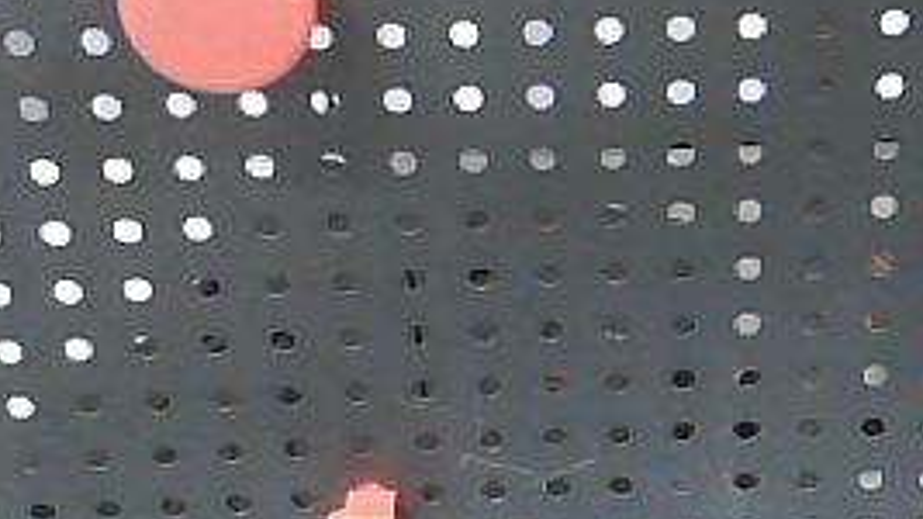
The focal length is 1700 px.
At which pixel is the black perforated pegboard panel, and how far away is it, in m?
(413, 126), 0.382 m
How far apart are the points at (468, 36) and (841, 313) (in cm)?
11.3
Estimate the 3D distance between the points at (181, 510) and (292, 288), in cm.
7.3
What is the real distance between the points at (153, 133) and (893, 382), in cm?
18.4
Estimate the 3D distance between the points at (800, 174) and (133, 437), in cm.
17.6
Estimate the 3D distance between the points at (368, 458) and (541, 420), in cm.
4.5
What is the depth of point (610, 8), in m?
0.372
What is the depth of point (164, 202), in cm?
38.7
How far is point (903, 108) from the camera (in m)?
0.387
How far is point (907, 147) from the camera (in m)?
0.391
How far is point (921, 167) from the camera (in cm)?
39.4
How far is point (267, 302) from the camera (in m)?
0.400
